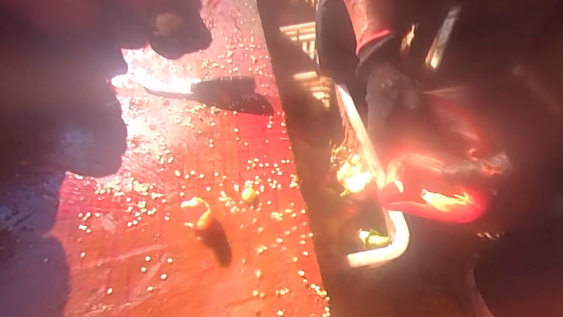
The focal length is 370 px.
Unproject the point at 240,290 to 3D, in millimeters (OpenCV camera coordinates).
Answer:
(-41, 134, 370)

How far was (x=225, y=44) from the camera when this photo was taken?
2.049ft

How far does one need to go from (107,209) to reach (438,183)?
0.367 meters

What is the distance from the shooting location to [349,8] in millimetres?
423

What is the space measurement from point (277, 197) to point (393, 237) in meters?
0.163

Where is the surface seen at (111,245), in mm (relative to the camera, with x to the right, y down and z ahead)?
(-186, 95, 402)

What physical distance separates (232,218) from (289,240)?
72 millimetres

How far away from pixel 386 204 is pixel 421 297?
1.445 ft

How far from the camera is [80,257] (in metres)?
0.393

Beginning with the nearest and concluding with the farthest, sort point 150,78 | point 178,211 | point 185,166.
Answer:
point 178,211
point 185,166
point 150,78

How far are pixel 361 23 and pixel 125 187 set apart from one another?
1.108 ft

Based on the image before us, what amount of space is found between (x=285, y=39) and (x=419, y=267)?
668mm

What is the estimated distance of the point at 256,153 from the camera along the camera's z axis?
0.479 metres

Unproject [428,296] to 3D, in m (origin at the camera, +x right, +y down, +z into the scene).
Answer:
(0.279, 0.262, 0.698)

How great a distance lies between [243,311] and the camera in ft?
1.175

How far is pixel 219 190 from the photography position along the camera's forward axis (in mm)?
448

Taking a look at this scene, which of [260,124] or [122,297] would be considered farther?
[260,124]

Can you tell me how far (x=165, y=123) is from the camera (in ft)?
1.698

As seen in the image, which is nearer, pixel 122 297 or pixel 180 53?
pixel 122 297

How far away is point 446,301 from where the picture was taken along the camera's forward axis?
69.2cm

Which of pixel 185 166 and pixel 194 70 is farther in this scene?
pixel 194 70

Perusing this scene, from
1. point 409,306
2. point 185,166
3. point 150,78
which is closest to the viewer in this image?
point 185,166

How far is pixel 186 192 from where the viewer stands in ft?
1.457
